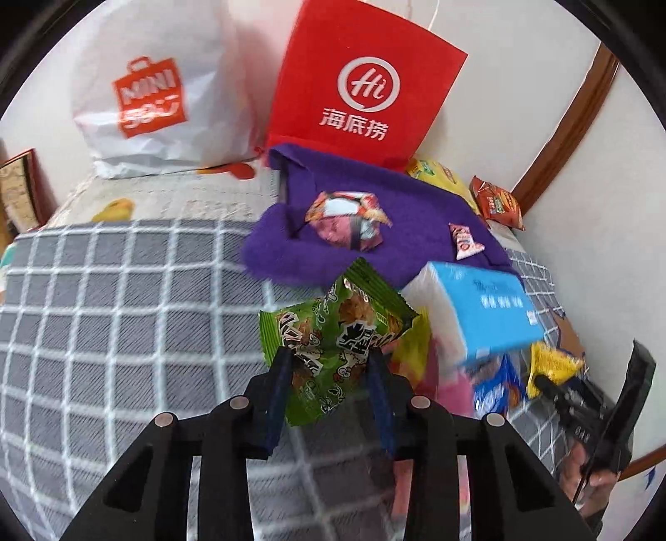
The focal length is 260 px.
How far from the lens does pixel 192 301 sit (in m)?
0.172

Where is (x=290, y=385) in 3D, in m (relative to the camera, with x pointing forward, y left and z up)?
(0.097, 0.015, -0.038)

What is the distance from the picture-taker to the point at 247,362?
0.163 metres

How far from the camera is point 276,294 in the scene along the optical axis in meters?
0.202

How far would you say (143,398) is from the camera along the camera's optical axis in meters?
0.121

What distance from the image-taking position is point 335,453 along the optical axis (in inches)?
5.53

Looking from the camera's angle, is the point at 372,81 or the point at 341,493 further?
the point at 372,81

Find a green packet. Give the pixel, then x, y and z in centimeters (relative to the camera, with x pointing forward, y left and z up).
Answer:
[333, 337], at (10.7, -0.2, -2.1)

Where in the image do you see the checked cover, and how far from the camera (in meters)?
[125,312], 0.146 meters

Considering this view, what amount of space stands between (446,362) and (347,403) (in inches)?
3.20

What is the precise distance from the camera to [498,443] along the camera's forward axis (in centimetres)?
5.1

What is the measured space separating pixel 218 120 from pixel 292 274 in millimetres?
217

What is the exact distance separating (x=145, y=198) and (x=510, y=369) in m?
0.415

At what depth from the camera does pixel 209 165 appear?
0.287 metres

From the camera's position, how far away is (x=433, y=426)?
6.3cm

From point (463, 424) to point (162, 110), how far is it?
353mm

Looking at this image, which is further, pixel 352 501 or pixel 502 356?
pixel 502 356

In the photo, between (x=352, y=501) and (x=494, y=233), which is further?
(x=494, y=233)

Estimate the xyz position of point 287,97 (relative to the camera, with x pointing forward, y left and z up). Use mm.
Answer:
(255, 51, 243)
